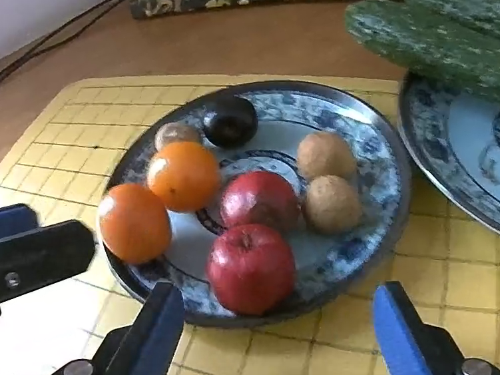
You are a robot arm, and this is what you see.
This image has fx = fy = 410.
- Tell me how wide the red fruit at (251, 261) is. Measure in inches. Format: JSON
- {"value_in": 1.2}
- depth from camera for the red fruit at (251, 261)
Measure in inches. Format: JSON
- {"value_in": 5.3}
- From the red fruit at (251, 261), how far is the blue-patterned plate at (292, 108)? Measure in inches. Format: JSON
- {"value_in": 4.7}
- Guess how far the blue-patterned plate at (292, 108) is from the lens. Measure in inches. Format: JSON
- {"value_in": 9.1}
